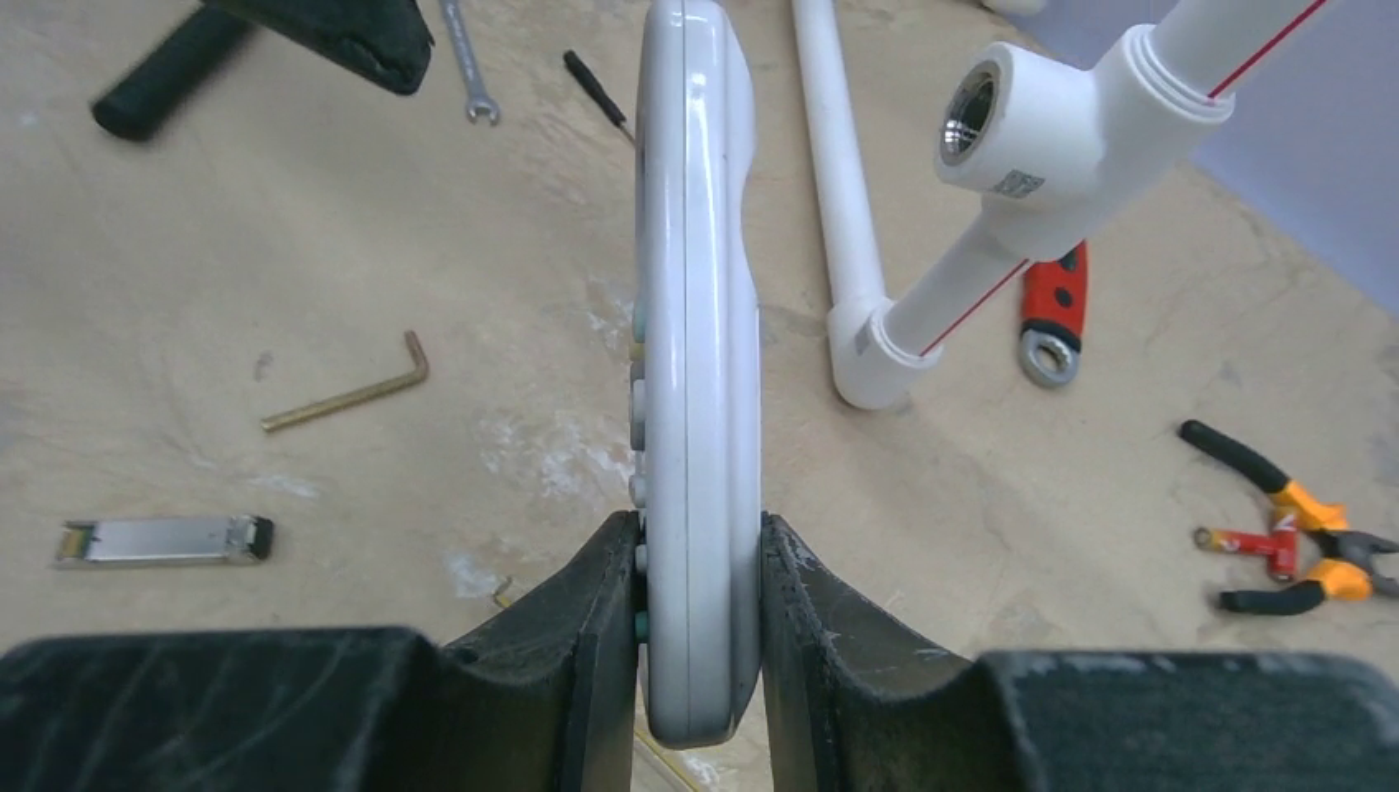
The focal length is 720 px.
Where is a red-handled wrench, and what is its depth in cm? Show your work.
Pixel: (1050, 312)
Edge pixels: (1019, 312), (1085, 317)
Apparent size = √((1085 − 1019)² + (317 − 312)²) = 66 px
True size ≈ 3.7 cm
Depth = focal length × true size ÷ apparent size = 720 × 3.7 ÷ 66 = 40.4 cm
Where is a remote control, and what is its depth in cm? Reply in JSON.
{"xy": [698, 332], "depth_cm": 11.7}
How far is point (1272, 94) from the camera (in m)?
0.500
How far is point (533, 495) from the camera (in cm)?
27.2
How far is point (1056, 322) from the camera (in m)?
0.379
